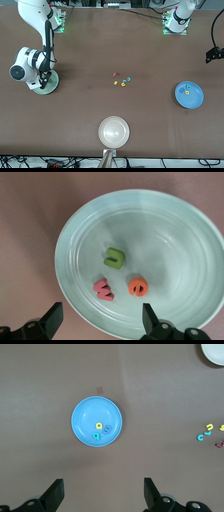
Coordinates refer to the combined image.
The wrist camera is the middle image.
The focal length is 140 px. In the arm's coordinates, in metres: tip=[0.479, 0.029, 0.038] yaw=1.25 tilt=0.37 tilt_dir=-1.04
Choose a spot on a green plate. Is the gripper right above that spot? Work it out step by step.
Green plate: at (175, 220)
Where the gripper would land: (110, 289)
Error right in the image ≈ 0.071 m
Error up in the image ≈ 0.097 m
Image right, in the arm's axes = (cos(yaw), sin(yaw)) = (cos(1.25), sin(1.25)) = (0.315, 0.949)
Image up, in the arm's axes = (-sin(yaw), cos(yaw)) = (-0.949, 0.315)
Move = error right × image right + error up × image up = 0.071 × (0.315, 0.949) + 0.097 × (-0.949, 0.315) = (-0.070, 0.098) m
Goal = tip + move = (0.479, 0.029) + (-0.070, 0.098) = (0.409, 0.127) m
Length of the move = √((-0.070)² + 0.098²) = 0.120 m
Lined up (within 0.02 m)? 0.120 ≥ 0.02, so no
